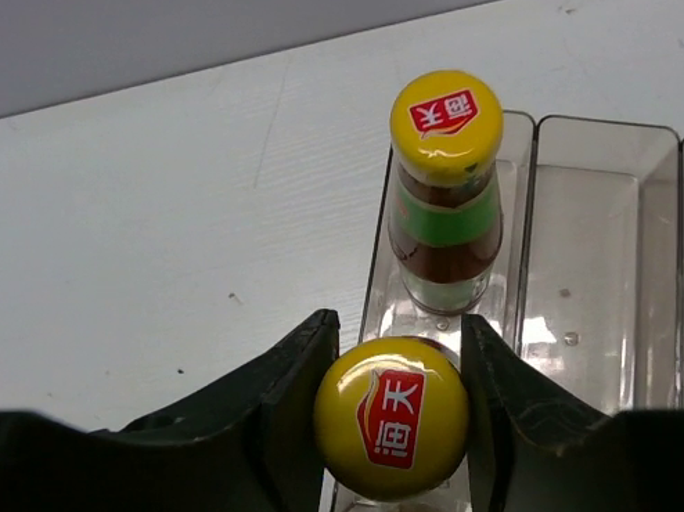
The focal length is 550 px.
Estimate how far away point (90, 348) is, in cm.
33.9
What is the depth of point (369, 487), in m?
0.105
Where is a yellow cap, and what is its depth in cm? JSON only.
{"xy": [391, 418], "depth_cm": 10.4}
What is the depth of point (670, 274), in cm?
33.6
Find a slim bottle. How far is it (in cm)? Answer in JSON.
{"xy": [446, 121], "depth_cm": 15.5}
